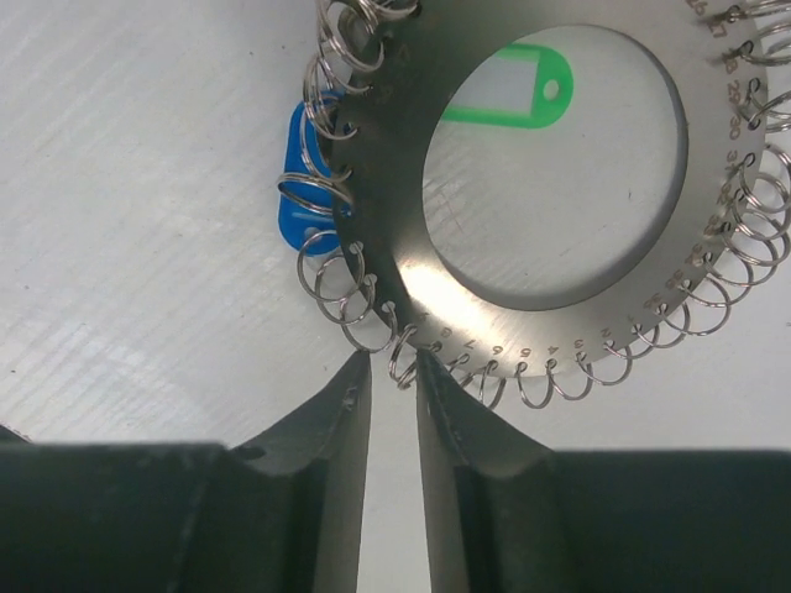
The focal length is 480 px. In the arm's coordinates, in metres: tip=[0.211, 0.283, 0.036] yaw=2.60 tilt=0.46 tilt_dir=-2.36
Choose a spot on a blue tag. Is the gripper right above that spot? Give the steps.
Blue tag: at (298, 221)
Spot straight below the gripper: (386, 331)
Error right in the image ~ -0.027 m
Error up in the image ~ 0.039 m
Image right, in the arm's axes = (cos(yaw), sin(yaw)) = (cos(2.60), sin(2.60)) = (-0.857, 0.516)
Image up, in the arm's axes = (-sin(yaw), cos(yaw)) = (-0.516, -0.857)
Move = error right * image right + error up * image up = -0.027 * (-0.857, 0.516) + 0.039 * (-0.516, -0.857) = (0.003, -0.047) m
Goal = tip + move = (0.211, 0.283) + (0.003, -0.047) = (0.214, 0.236) m
Length of the move = sqrt(0.003**2 + (-0.047)**2) = 0.047 m
Lined up (within 0.02 m)? 0.047 >= 0.02, so no
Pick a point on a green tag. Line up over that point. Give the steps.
Green tag: at (553, 92)
Spot straight below the gripper: (386, 331)
Error right in the image ~ 0.052 m
Error up in the image ~ 0.075 m
Image right, in the arm's axes = (cos(yaw), sin(yaw)) = (cos(2.60), sin(2.60)) = (-0.857, 0.516)
Image up, in the arm's axes = (-sin(yaw), cos(yaw)) = (-0.516, -0.857)
Move = error right * image right + error up * image up = 0.052 * (-0.857, 0.516) + 0.075 * (-0.516, -0.857) = (-0.083, -0.037) m
Goal = tip + move = (0.211, 0.283) + (-0.083, -0.037) = (0.128, 0.246) m
Length of the move = sqrt((-0.083)**2 + (-0.037)**2) = 0.091 m
Lined up already (within 0.02 m)? 0.091 >= 0.02, so no
